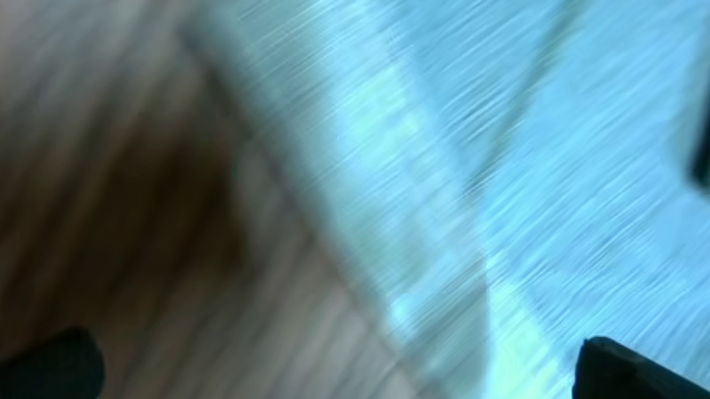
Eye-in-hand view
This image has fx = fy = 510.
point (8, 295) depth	9.7 cm.
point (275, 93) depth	11.0 cm.
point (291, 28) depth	10.9 cm.
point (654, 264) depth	16.3 cm.
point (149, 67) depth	9.9 cm.
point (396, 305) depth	13.0 cm.
